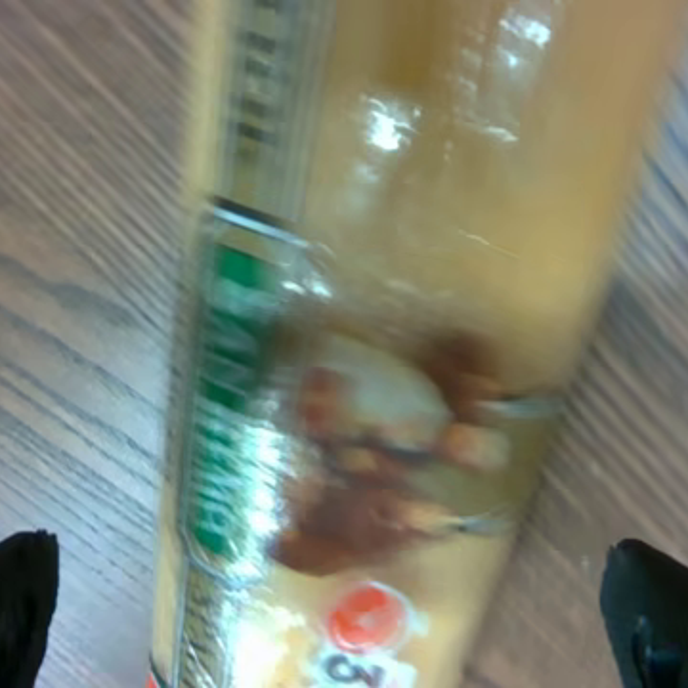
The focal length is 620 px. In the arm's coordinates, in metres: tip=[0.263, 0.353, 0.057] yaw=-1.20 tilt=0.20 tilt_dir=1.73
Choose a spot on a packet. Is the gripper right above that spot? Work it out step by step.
Packet: pixel (419, 134)
Where the gripper would land: (355, 479)
Error right in the picture ≈ 0.009 m
Error up in the picture ≈ 0.061 m
Picture right, in the arm's axes = (cos(yaw), sin(yaw)) = (cos(-1.20), sin(-1.20)) = (0.362, -0.932)
Picture up, in the arm's axes = (-sin(yaw), cos(yaw)) = (0.932, 0.362)
Move = error right × picture right + error up × picture up = 0.009 × (0.362, -0.932) + 0.061 × (0.932, 0.362) = (0.060, 0.014) m
Target = tip + move = (0.263, 0.353) + (0.060, 0.014) = (0.323, 0.367) m
Length of the move = √(0.060² + 0.014²) = 0.062 m
Lined up (within 0.02 m)? 0.062 ≥ 0.02, so no
